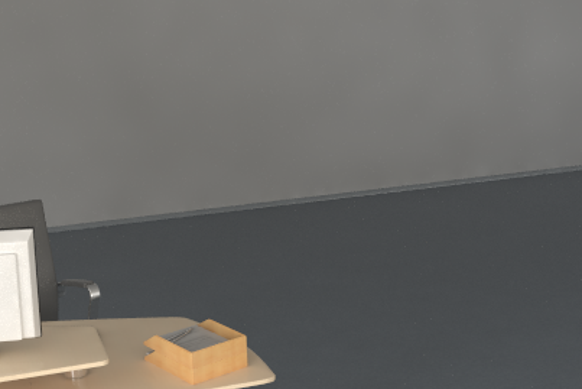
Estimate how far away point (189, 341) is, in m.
4.47
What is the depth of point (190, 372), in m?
4.49
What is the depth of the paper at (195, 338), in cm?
450.7
